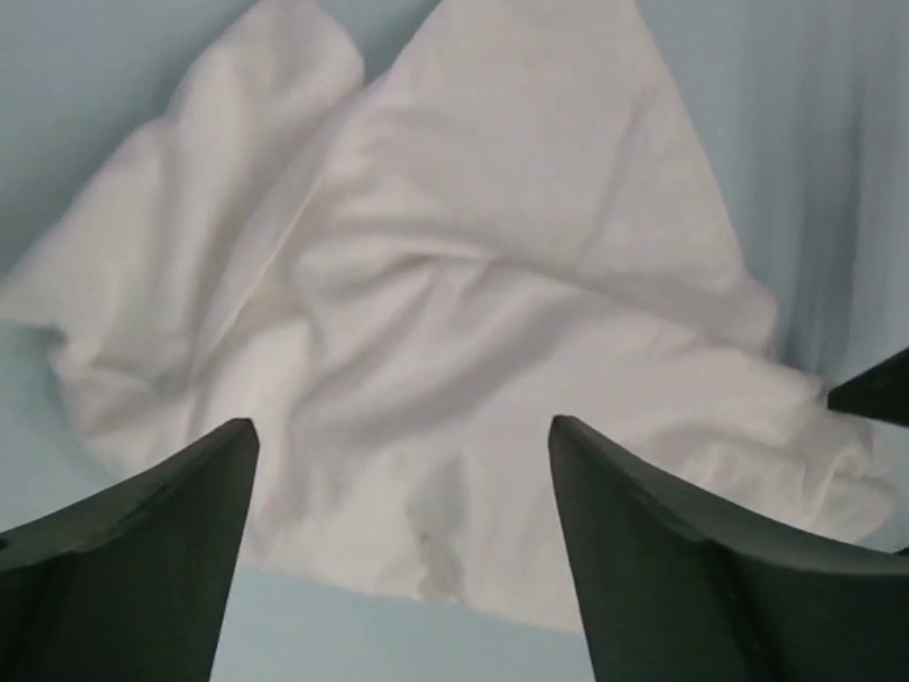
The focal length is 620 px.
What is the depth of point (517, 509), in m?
0.34
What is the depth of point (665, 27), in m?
0.33
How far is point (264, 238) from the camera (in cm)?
26.8
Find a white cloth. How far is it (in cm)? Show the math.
Location: (406, 268)
Edge pixels: (241, 20), (568, 627)
Apparent size = √((568 − 241)² + (627 − 20)²) = 689 px
Physical size ≈ 35.5 cm
Distance from the camera = focal length × physical size ÷ apparent size = 620 × 35.5 ÷ 689 = 31.9 cm
